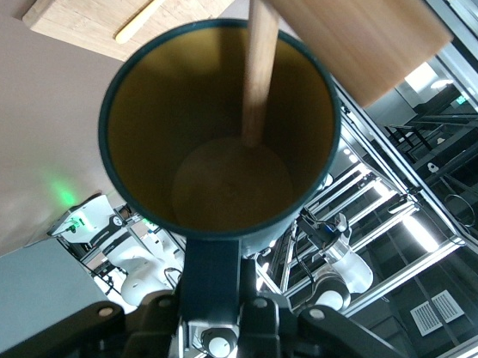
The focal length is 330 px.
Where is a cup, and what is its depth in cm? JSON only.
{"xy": [223, 124], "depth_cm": 18.5}
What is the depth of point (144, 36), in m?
0.52
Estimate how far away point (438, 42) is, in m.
0.07
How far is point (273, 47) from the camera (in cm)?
10.8
